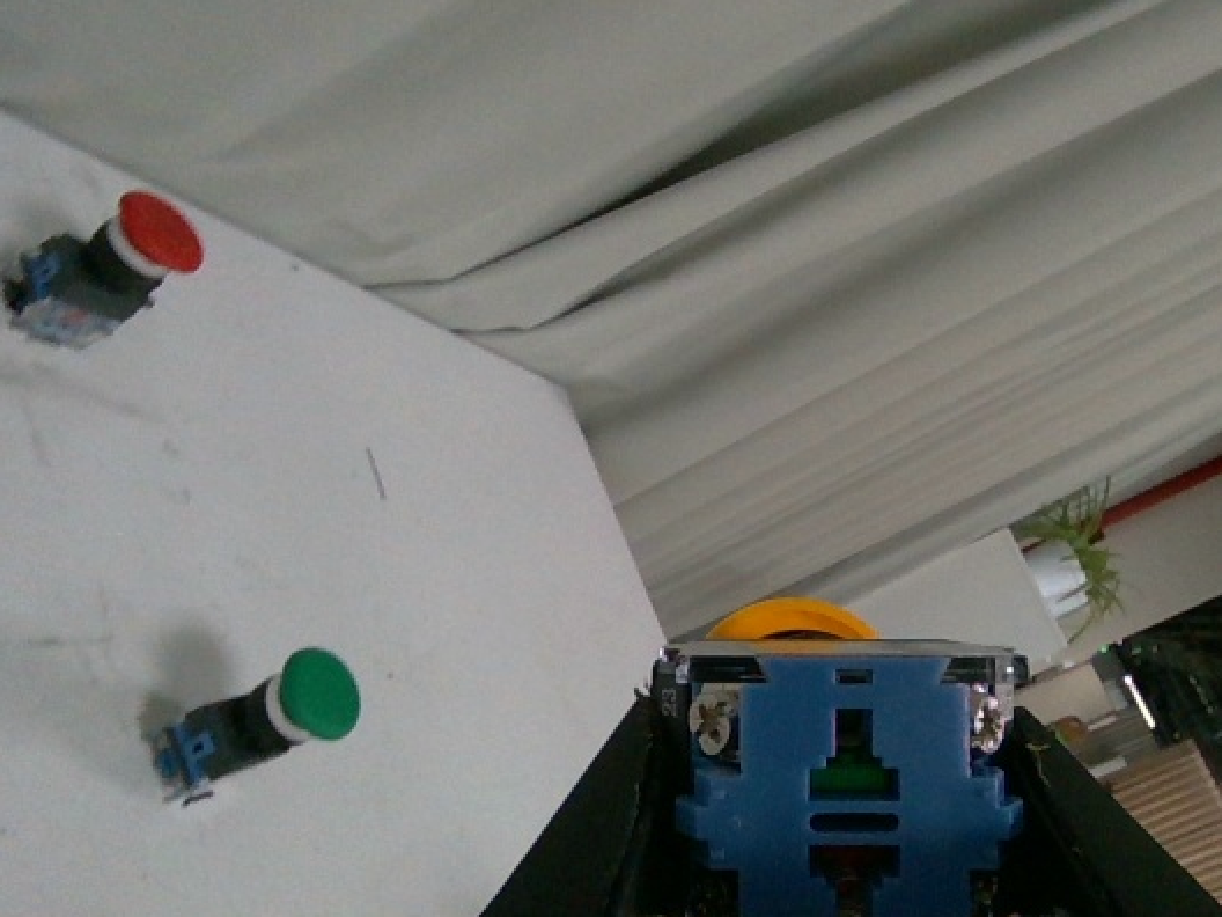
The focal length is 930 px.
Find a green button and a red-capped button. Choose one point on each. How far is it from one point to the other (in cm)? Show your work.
Green button: at (315, 691), depth ≈ 35.7 cm
Red-capped button: at (151, 223), depth ≈ 38.6 cm
Difference across the image ≈ 20.9 cm
Depth difference = 38.6 − 35.7 = 2.9 cm
Straight-line distance = √(difference across the image² + depth difference²) = √(20.9² + 2.9²) = 21.1 cm
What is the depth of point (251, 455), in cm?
49.1
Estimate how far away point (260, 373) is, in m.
0.53
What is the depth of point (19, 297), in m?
0.39
